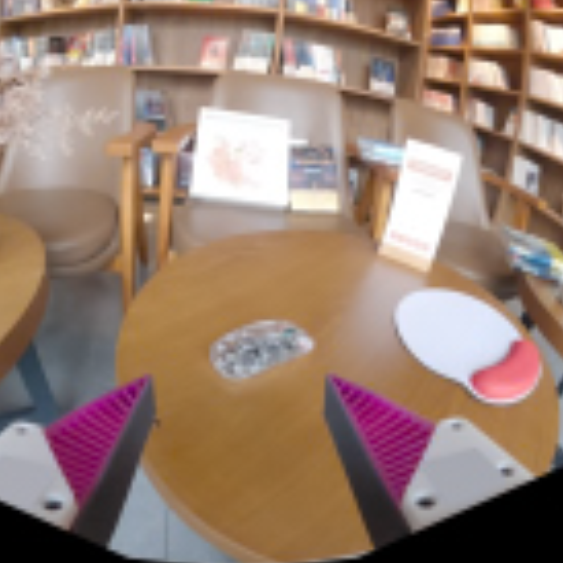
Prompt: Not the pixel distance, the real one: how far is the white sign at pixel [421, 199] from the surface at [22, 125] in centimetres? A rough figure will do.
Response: I'd say 64cm.

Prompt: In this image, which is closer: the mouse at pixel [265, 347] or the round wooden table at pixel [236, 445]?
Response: Closer: the round wooden table

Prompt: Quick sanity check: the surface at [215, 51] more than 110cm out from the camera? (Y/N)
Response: Y

